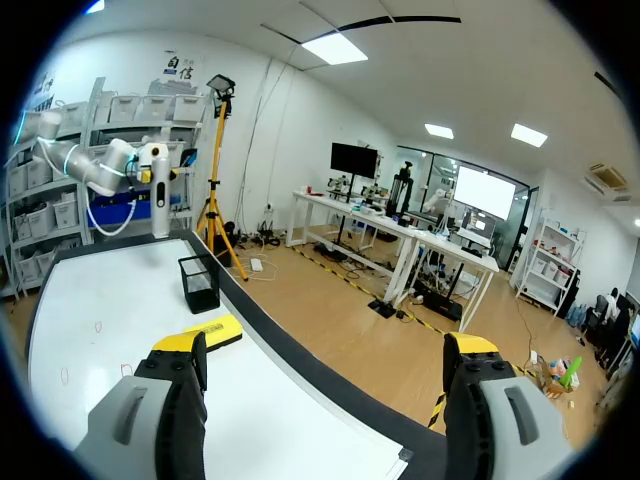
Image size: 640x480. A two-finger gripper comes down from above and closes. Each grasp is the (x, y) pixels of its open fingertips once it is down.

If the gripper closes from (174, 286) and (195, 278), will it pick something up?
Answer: Yes

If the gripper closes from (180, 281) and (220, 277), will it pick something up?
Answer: Yes

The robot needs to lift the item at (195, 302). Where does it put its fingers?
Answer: [[180, 281], [219, 274]]

